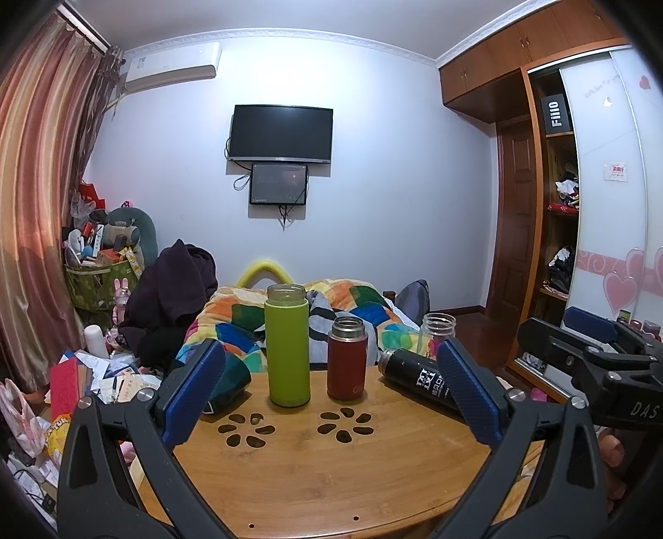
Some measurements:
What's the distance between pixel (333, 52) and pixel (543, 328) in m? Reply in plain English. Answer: About 2.41 m apart.
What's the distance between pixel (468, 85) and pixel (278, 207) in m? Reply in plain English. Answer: About 1.92 m apart.
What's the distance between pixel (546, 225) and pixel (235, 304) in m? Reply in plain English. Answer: About 1.74 m apart.
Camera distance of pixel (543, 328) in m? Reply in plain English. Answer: 0.09 m.
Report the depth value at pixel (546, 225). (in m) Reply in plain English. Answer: Its depth is about 1.13 m.
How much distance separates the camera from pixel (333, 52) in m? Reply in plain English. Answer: About 1.60 m.
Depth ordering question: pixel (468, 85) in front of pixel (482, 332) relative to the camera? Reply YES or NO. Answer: YES.
